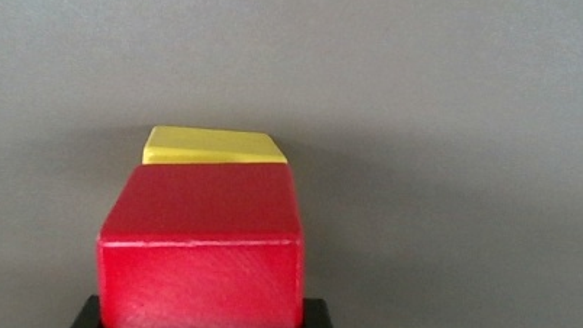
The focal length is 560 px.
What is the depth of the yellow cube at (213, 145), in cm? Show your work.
Real span ≈ 5.1 cm
Opposite edges: (145, 145), (276, 145)
Apparent span = 276 − 145 = 131 px
Distance = focal length × real span ÷ apparent span = 560 × 5.1 ÷ 131 = 21.8 cm
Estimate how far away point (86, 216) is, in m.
0.240
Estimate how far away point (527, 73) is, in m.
0.247
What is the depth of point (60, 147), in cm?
23.5
